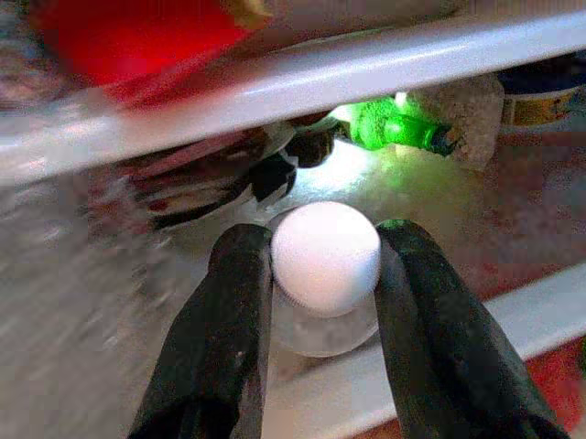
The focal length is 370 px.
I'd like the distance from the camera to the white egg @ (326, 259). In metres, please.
Looks like 0.090m.
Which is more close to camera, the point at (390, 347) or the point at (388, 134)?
It looks like the point at (390, 347) is nearer.
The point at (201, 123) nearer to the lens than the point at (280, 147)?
yes
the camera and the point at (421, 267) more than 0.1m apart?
no
